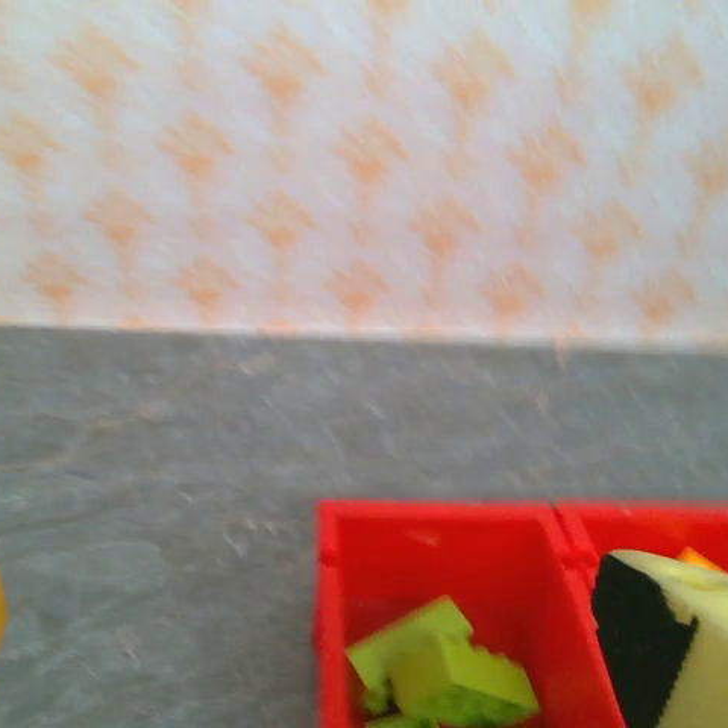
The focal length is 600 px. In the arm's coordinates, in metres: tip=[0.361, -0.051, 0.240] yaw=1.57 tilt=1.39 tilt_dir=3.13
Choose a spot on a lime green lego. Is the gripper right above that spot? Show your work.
Lime green lego: at (372, 655)
Going straight down, the gripper lands: below the picture
Offset right in the picture: about 0.046 m
Offset up in the picture: about 0.096 m
Picture right, in the arm's axes = (cos(yaw), sin(yaw)) = (cos(1.57), sin(1.57)) = (0.001, 1.000)
Picture up, in the arm's axes = (-sin(yaw), cos(yaw)) = (-1.000, 0.001)
Move = offset right * picture right + offset up * picture up = 0.046 * (0.001, 1.000) + 0.096 * (-1.000, 0.001) = (-0.096, 0.046) m
Target = tip + move = (0.361, -0.051) + (-0.096, 0.046) = (0.265, -0.005) m
Length of the move = sqrt((-0.096)^2 + 0.046^2) = 0.106 m
Lined up (within 0.02 m)? 0.106 >= 0.02, so no
